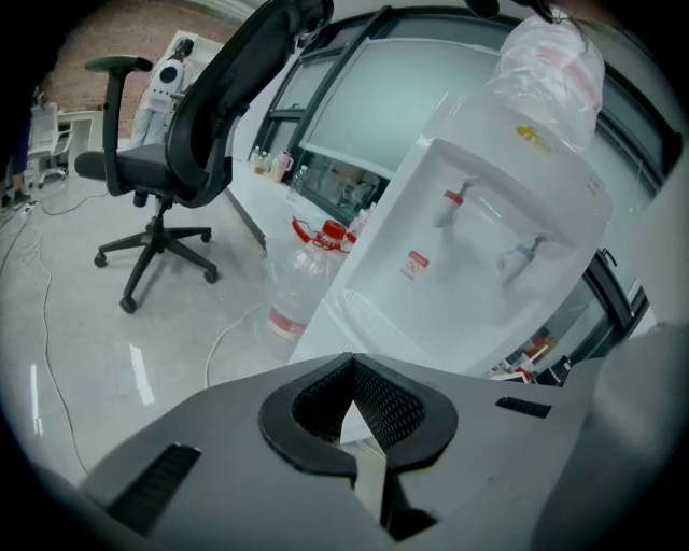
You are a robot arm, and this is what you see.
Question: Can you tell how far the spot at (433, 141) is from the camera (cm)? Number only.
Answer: 16.6

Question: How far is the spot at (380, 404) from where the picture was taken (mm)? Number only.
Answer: 75

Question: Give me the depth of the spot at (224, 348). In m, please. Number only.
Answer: 0.461

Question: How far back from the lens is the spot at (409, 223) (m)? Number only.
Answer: 0.231

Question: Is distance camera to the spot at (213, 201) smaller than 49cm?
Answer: no

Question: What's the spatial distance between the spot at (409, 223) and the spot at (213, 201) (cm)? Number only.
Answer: 180.0

